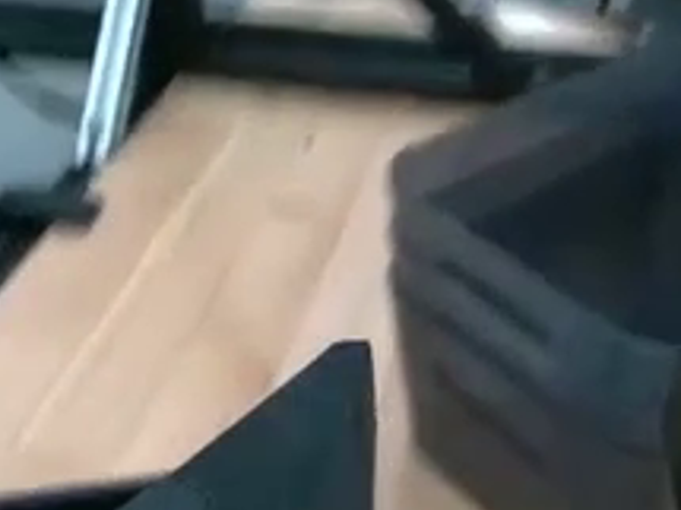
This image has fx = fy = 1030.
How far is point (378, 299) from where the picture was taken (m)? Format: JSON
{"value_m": 0.497}
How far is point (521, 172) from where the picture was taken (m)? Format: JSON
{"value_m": 0.396}
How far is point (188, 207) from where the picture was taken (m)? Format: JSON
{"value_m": 0.563}
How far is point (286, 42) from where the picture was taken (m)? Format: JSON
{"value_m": 0.692}
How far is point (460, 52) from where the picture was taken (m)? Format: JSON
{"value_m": 0.636}
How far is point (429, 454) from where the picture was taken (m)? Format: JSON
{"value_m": 0.391}
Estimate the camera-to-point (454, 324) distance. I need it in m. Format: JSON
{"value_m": 0.342}
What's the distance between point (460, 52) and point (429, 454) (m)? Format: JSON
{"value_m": 0.320}
